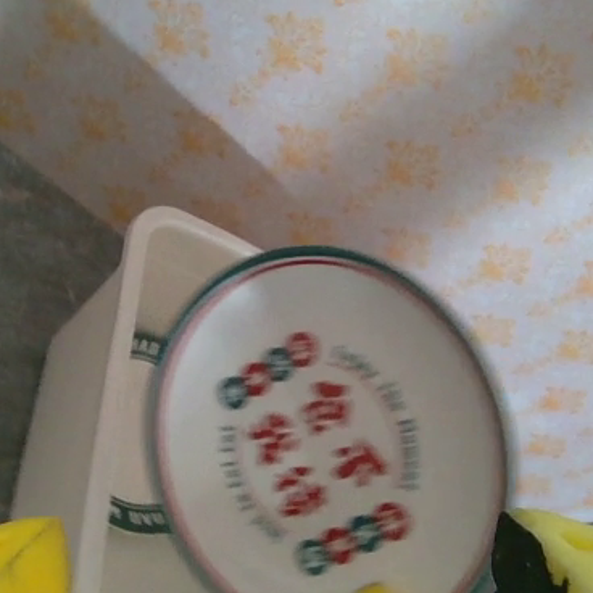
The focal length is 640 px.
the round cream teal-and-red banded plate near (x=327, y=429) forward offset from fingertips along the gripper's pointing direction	6.7 inches
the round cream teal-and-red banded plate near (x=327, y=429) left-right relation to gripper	right
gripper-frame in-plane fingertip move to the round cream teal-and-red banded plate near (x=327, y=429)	0.8 inches to the right and 4.1 inches down
